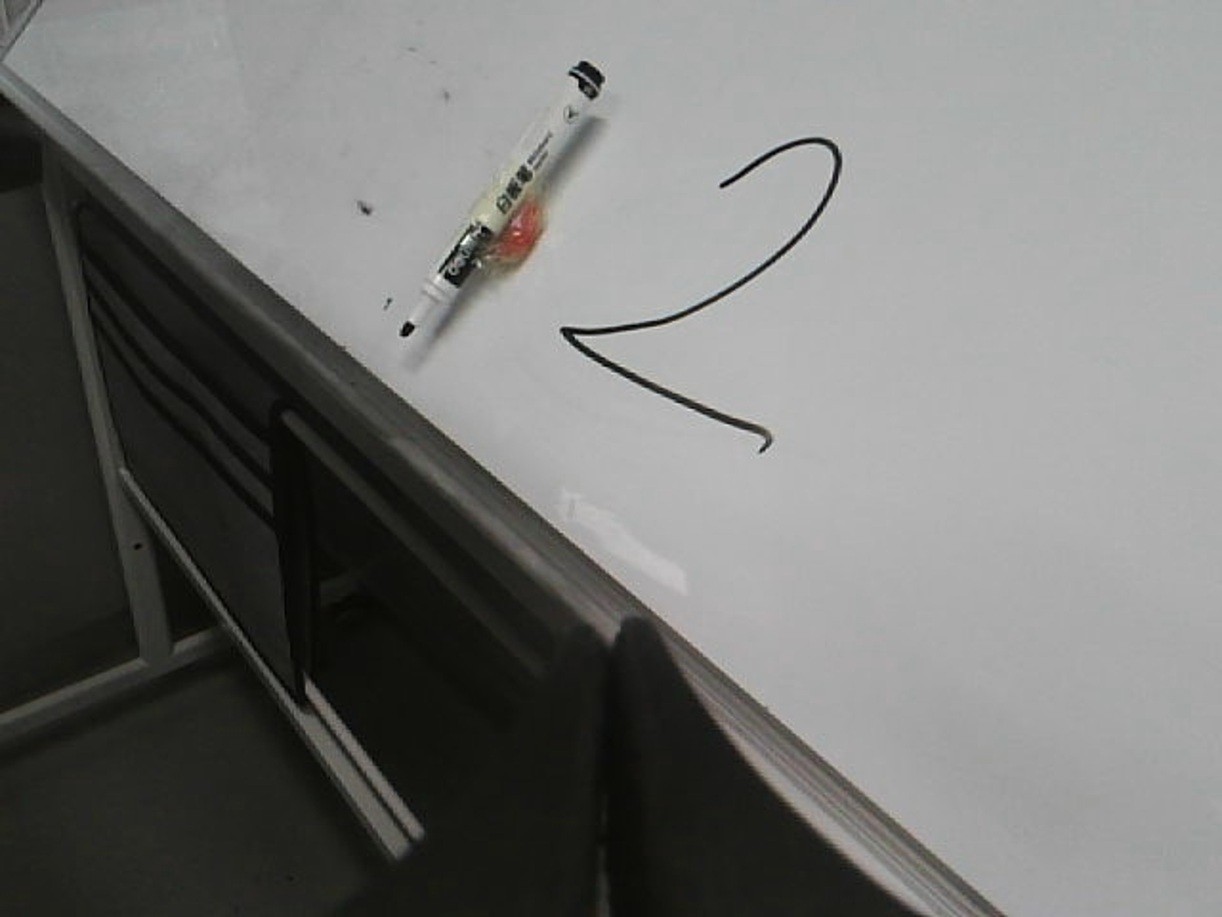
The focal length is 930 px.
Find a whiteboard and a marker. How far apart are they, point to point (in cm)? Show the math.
Whiteboard: pixel (961, 577), depth ~ 27.3 cm
Marker: pixel (548, 134), depth ~ 39.6 cm
Gap in the image plane ~ 21.2 cm
Depth gap = 39.6 - 27.3 = 12.3 cm
Straight-line distance = sqrt(gap in the image plane**2 + depth gap**2) = sqrt(21.2**2 + 12.3**2) = 24.5 cm
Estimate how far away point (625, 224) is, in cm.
38.1
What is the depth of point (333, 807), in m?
1.189
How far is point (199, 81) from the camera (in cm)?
59.4
